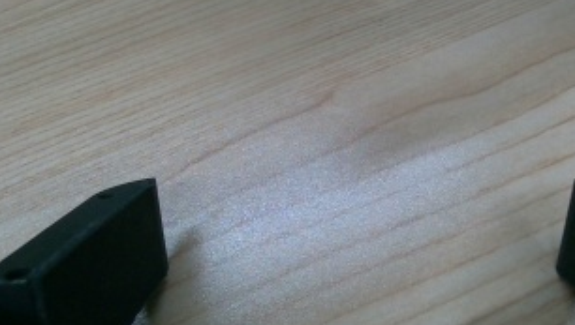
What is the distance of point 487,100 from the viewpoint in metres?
0.171

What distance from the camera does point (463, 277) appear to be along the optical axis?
0.455ft

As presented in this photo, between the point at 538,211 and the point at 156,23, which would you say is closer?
the point at 538,211

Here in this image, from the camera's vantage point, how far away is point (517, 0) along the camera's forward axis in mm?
196

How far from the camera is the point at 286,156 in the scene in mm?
167

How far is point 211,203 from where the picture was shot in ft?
0.526

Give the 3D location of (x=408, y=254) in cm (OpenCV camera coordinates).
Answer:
(4.4, 3.3, 14.4)

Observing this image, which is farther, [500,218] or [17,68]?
[17,68]

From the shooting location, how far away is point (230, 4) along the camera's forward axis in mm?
210

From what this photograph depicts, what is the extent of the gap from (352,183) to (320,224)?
21mm

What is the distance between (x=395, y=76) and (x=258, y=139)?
6.8 centimetres

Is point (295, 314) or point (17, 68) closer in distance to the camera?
point (295, 314)

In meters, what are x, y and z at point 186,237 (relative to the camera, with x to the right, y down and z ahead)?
(-0.037, 0.028, 0.155)

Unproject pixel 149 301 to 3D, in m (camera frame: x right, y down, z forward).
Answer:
(-0.048, 0.048, 0.145)

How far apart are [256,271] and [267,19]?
0.123m

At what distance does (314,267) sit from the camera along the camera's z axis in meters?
0.145

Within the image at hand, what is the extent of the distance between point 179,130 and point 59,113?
5.6cm

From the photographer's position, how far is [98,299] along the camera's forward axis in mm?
90

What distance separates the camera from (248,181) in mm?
164

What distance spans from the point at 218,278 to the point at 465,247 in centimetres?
9.0

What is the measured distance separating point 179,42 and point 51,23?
0.068 m
